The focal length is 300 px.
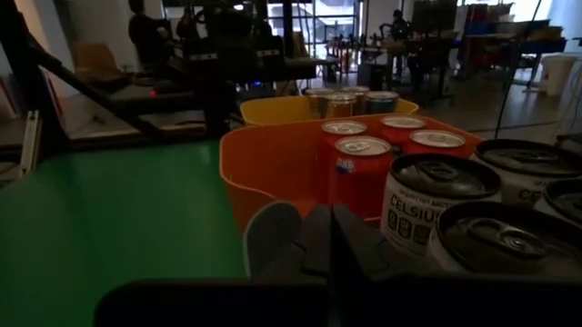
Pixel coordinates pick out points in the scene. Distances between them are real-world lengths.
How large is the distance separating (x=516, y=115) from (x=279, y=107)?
13.635ft

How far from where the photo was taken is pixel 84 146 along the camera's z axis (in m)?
0.693

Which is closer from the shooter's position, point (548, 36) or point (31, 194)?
point (31, 194)

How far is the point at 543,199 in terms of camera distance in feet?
0.448

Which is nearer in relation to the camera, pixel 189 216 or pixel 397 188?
pixel 397 188

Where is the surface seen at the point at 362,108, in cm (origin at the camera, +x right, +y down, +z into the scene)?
(11.4, -9.2, 48.4)

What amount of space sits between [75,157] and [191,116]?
377mm

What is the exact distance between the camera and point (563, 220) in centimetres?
11.6

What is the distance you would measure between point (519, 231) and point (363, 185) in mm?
171

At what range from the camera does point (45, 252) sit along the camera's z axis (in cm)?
35.4

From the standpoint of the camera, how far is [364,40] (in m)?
4.877

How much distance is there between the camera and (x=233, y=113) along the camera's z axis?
0.739m

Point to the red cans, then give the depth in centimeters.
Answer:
[354,173], 28.1 centimeters

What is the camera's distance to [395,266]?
6.1 cm

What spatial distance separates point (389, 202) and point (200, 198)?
358 mm

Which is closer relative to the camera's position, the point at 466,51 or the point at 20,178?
the point at 20,178

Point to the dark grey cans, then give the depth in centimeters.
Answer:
(423, 218), 14.7 centimeters

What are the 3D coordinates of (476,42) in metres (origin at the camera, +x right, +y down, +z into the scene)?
(3.216, -2.146, 5.123)

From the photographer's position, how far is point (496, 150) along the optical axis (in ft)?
0.623
